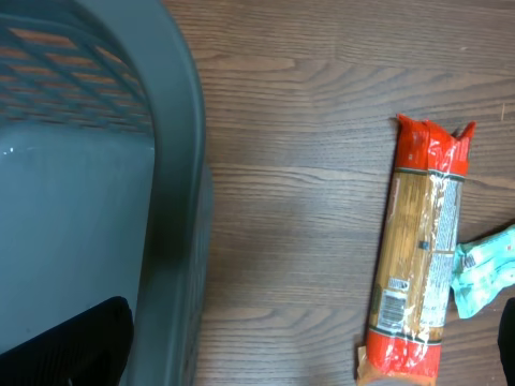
Input: If I'm looking through this camera, how far away is the orange pasta pack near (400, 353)?
Output: roughly 37.8 cm
Input: What's the approach-axis offset to the teal packet from the fingertips?
Output: roughly 24.6 cm
Input: Give the straight-line distance between the grey basket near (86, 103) and the tool tip.
Output: roughly 26.6 cm
Input: In the gripper frame, how far must I translate up or down so I'm aligned with the orange pasta pack?
Output: down by 25.0 cm
Input: Do I correct left or right to get aligned with the orange pasta pack?
Output: right
Input: Lateral shift needed to align the end effector with the teal packet?
Output: right by 22.2 cm
